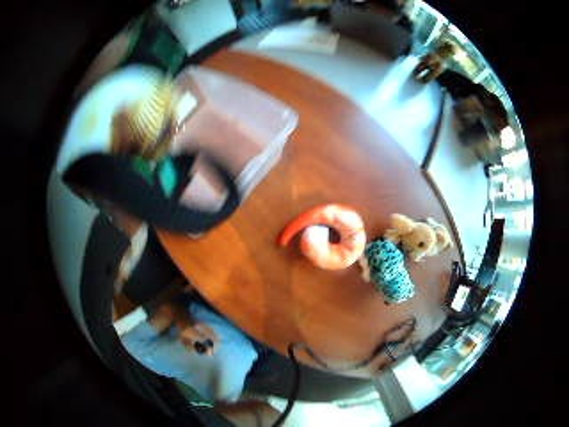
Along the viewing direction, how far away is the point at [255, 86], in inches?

10.1 inches.

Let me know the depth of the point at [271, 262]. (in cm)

25.9 centimeters.

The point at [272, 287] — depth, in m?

0.260 meters.

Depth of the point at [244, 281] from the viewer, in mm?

263 millimeters.

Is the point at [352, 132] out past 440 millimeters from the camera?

No.

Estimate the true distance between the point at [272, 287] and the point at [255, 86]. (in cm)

47.8 centimeters.

